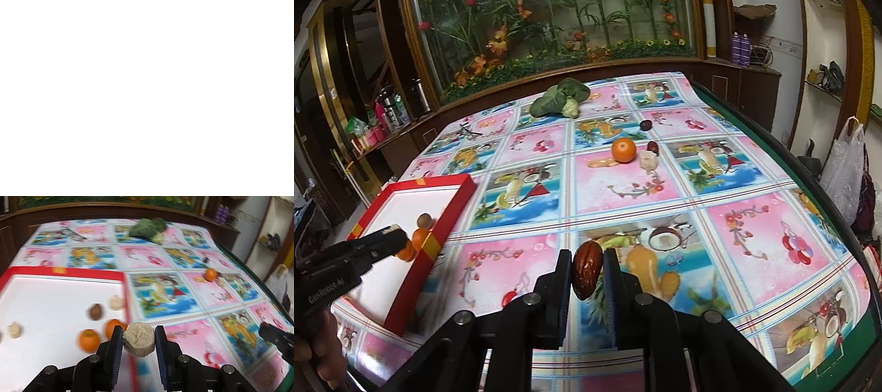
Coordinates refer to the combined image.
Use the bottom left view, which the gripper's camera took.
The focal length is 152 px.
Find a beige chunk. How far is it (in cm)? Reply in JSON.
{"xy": [139, 341], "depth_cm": 11.0}
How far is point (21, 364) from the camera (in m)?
0.13
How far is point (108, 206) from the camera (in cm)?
106.7
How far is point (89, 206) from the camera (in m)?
1.03
